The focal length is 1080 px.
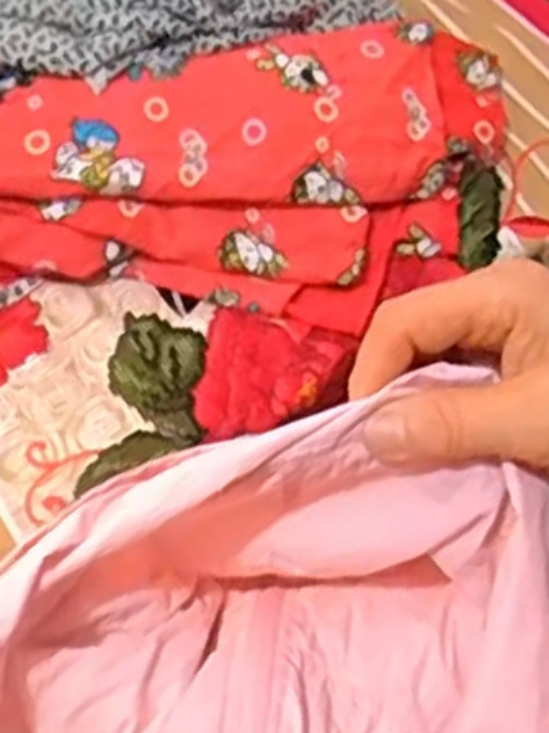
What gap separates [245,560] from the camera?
41.3 cm

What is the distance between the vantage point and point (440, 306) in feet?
1.132

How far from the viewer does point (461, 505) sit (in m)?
0.367

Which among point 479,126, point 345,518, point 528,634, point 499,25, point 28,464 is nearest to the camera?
point 528,634

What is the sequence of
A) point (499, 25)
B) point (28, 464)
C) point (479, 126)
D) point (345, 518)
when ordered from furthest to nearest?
point (499, 25) → point (479, 126) → point (28, 464) → point (345, 518)

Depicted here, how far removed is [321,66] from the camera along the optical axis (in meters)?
0.580

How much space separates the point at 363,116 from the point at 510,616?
299mm

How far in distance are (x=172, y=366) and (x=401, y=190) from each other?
15.3 centimetres

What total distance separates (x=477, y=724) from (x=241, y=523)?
111 mm

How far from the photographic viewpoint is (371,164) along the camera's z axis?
22.23 inches

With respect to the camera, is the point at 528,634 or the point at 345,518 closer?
the point at 528,634

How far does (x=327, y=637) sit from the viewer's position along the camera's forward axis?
412 mm

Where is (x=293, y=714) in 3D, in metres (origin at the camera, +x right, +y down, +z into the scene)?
(0.007, 0.122, 0.382)

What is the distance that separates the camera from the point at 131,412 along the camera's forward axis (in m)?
0.536

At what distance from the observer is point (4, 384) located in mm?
541

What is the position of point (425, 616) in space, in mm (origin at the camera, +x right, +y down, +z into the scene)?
(58, 96, 416)

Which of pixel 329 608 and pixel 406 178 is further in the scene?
pixel 406 178

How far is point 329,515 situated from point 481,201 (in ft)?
0.902

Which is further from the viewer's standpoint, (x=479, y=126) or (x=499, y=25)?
(x=499, y=25)

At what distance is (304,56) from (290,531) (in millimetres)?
291

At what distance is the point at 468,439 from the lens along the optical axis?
1.125 ft

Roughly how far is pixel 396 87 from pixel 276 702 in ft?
1.104

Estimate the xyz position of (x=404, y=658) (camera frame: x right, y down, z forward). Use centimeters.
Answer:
(4.8, 10.9, 40.5)
